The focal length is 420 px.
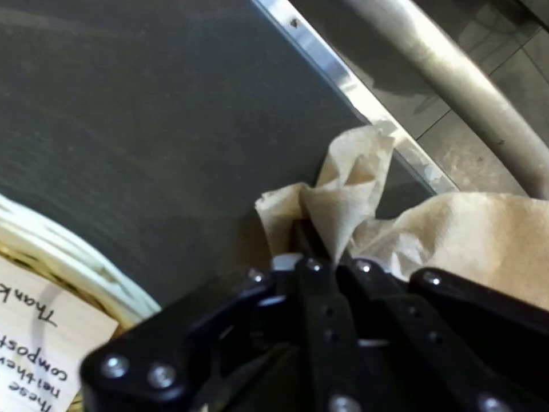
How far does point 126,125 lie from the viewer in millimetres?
158

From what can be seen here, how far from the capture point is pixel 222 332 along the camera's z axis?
103 millimetres

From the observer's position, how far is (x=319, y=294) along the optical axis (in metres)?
0.107

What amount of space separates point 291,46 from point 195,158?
5.5 centimetres

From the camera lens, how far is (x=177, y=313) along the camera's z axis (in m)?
0.101

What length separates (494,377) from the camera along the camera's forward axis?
0.079m

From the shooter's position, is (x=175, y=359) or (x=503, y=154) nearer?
(x=175, y=359)

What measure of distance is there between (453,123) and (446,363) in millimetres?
1096

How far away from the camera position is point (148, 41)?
0.149 m

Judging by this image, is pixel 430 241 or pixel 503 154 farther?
pixel 503 154

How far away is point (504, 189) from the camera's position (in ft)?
3.747

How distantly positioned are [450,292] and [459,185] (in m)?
1.099

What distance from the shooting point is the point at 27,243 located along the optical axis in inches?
4.66

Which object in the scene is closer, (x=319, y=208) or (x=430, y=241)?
(x=319, y=208)

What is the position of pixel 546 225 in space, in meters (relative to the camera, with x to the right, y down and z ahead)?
(0.101, 0.007, 0.166)

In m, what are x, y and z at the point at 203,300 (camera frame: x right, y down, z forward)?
(-0.018, 0.024, 0.107)

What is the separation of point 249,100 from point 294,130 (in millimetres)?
21

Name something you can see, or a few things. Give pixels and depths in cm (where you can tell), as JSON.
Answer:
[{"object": "metal edge strip", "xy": [323, 58]}, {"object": "counter", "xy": [132, 115], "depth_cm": 15.7}]
